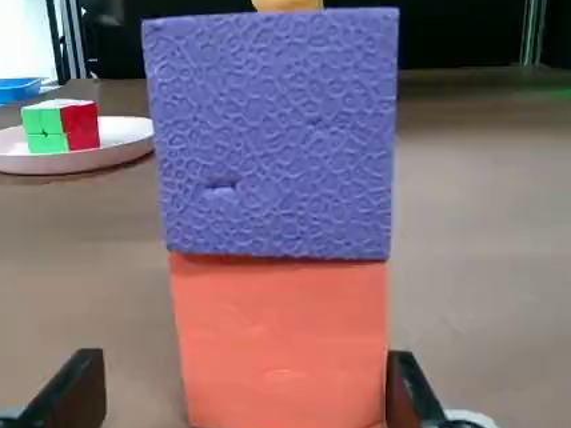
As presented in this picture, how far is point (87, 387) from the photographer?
13.1 centimetres

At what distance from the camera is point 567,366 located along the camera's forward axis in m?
0.189

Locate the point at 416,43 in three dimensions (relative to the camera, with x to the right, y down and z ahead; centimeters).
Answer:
(33.4, -43.6, 130.5)

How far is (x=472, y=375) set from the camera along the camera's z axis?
18.6 cm

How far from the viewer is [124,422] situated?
16.9 cm

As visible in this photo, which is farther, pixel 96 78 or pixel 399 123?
pixel 96 78

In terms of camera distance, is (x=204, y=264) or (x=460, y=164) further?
(x=460, y=164)

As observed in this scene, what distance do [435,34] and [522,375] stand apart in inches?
49.72

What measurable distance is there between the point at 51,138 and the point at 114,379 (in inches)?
13.99

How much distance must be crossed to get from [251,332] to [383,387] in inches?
1.60

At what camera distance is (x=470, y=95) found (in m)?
0.846

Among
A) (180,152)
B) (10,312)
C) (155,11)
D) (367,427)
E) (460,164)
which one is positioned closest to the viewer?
(180,152)

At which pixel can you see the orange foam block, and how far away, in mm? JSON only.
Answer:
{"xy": [282, 354], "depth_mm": 151}

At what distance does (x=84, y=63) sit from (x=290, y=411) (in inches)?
51.28

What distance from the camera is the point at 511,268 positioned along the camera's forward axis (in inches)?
10.36

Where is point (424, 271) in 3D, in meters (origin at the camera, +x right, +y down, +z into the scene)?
(0.070, 0.029, 0.263)

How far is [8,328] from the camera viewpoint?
22.2cm

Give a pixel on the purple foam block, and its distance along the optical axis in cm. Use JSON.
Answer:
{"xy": [270, 132], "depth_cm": 12.5}

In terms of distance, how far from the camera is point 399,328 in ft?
0.706
